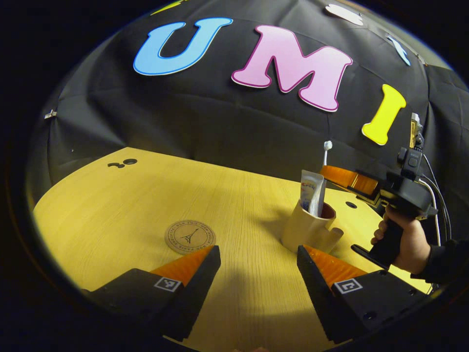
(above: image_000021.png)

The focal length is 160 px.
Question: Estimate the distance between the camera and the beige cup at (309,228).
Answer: Roughly 21.5 centimeters

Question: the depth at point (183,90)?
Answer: Roughly 40.9 centimeters

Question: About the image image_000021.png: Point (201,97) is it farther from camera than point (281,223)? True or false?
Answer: True

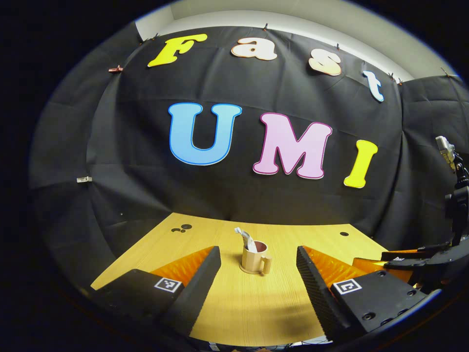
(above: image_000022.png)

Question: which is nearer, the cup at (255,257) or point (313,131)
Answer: The cup at (255,257)

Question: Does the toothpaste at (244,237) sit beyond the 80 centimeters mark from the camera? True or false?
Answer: False

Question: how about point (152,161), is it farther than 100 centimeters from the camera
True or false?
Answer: False

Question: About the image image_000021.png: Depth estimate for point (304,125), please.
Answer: Roughly 44.7 centimeters

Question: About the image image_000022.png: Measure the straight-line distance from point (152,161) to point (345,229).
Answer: Roughly 113.9 centimeters

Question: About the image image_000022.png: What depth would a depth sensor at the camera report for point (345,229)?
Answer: Roughly 69.4 centimeters

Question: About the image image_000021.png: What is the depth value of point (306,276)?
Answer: Roughly 9.5 centimeters

